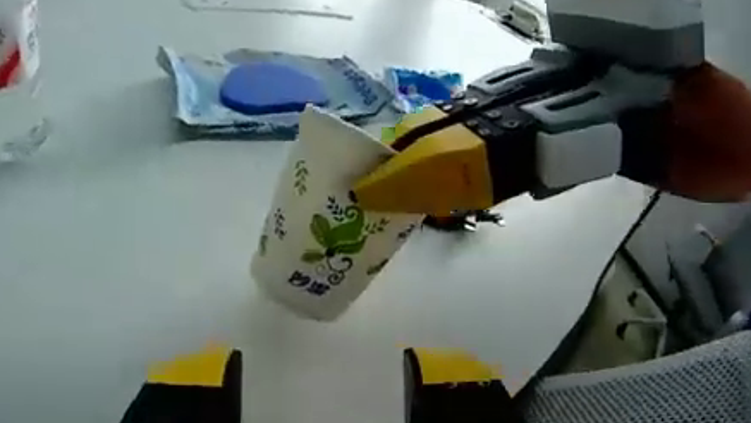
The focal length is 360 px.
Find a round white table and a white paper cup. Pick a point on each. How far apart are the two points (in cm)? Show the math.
Round white table: pixel (21, 300), depth ≈ 13.6 cm
White paper cup: pixel (322, 239), depth ≈ 14.3 cm
Offset in the image plane ≈ 16.4 cm
Depth offset = 14.3 − 13.6 = 0.7 cm
Distance = √(offset in the image plane² + depth offset²) = √(16.4² + 0.7²) = 16.4 cm
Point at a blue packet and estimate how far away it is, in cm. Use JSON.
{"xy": [272, 93], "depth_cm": 31.2}
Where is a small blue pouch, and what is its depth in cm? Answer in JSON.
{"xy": [425, 85], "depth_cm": 41.5}
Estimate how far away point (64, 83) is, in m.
0.264
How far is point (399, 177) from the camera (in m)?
0.117
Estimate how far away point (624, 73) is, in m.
0.099
